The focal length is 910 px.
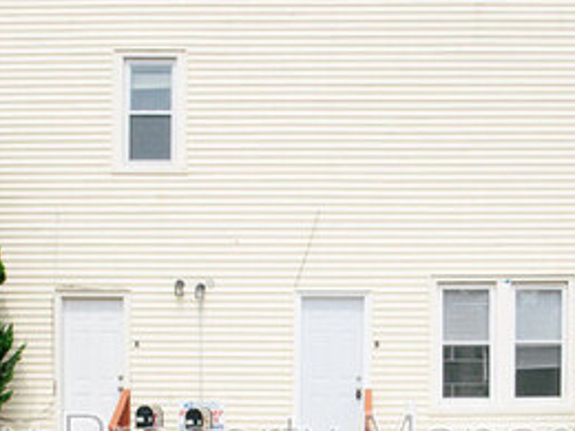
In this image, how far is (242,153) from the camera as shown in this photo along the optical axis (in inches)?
461

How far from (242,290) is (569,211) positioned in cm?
433

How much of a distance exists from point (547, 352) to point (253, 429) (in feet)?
12.8

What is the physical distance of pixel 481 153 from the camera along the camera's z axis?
1183 centimetres

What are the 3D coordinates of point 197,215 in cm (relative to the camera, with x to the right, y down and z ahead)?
(-114, 1, 1158)

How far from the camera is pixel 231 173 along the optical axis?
11670mm

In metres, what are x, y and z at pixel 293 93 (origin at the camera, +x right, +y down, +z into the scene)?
(0.07, -1.54, 11.83)

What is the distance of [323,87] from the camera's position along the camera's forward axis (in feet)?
38.9

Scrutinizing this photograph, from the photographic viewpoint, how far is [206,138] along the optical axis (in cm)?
1173

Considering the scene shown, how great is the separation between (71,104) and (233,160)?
218 centimetres

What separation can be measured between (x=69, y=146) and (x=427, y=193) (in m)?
4.62

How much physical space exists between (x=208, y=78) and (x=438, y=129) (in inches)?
119

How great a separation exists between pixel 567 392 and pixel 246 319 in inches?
165

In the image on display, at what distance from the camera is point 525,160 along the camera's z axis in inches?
466

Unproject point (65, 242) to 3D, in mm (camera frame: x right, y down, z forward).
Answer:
(-2830, 343, 11514)

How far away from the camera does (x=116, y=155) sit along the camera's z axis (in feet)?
38.4

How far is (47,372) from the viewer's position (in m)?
11.3

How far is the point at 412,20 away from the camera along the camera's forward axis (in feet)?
39.4
